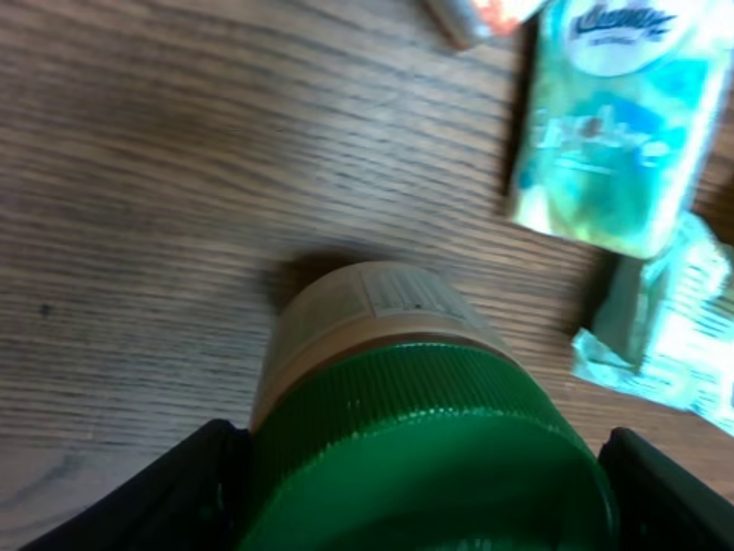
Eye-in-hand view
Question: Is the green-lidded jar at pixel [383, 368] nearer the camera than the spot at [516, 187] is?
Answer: Yep

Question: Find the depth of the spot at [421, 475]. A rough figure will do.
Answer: About 3 in

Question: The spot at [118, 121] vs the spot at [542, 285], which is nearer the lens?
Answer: The spot at [118, 121]

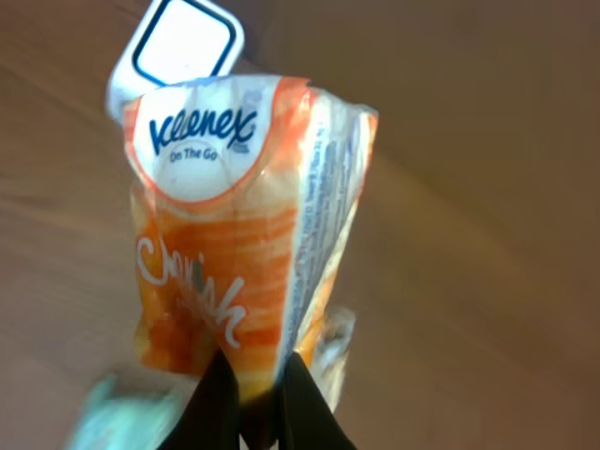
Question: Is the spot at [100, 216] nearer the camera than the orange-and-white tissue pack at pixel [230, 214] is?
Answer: Nope

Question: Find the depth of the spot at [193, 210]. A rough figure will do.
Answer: About 3 in

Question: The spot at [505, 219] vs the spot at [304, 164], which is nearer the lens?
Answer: The spot at [304, 164]

